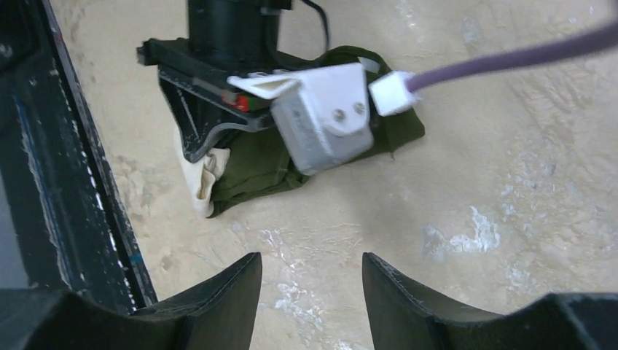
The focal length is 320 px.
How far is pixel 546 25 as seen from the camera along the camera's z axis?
0.24 meters

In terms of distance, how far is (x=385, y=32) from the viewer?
0.27 m

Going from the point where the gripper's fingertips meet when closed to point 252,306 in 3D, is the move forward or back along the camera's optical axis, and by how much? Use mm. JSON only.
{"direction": "back", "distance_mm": 27}

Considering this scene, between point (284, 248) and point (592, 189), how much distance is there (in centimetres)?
23.4

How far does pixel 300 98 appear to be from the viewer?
0.14 meters

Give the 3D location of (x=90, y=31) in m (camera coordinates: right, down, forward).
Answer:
(-0.257, -0.169, 0.358)

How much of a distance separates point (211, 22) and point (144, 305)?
26.8cm

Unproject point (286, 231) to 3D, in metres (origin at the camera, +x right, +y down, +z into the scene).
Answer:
(-0.024, 0.045, 0.274)

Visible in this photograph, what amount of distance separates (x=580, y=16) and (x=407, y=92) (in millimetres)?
184

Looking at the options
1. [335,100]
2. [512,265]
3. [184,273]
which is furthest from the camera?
[184,273]

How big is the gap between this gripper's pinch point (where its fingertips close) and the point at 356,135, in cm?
6.2

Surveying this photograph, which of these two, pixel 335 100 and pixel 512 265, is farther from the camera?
pixel 512 265

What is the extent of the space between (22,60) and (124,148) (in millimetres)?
190

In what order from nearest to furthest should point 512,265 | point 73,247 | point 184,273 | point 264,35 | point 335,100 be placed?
point 335,100 < point 264,35 < point 512,265 < point 184,273 < point 73,247

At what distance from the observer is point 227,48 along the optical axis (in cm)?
18.3

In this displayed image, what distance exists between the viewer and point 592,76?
8.96 inches

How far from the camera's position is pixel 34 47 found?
0.37 metres

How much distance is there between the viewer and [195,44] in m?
0.19

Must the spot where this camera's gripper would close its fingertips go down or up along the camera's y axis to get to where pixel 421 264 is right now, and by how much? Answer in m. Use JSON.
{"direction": "down", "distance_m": 0.030}

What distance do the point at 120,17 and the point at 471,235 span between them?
1.367ft

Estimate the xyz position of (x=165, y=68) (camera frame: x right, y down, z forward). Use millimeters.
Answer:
(-101, -74, 211)

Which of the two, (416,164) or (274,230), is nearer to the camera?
(416,164)

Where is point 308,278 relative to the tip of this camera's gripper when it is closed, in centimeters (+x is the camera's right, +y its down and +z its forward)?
(-0.3, 4.8, 11.9)

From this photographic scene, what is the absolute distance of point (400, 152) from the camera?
25.7 centimetres

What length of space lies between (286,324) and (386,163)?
159 mm

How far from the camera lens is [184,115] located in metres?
0.25

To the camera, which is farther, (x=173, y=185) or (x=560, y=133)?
(x=173, y=185)
